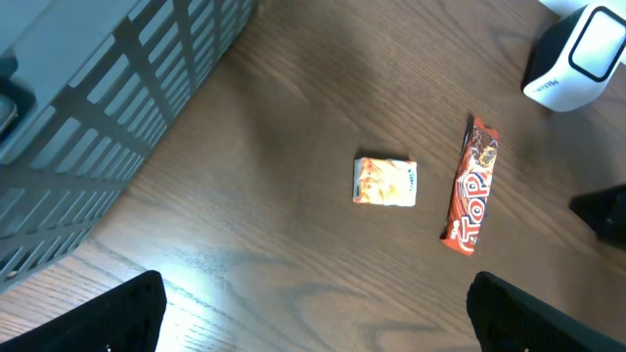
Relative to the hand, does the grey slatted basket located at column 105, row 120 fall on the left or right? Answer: left
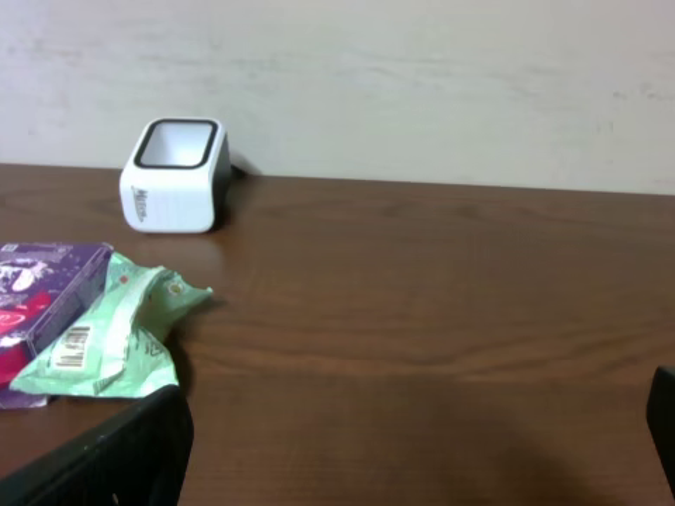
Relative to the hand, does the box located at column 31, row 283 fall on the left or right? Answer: left
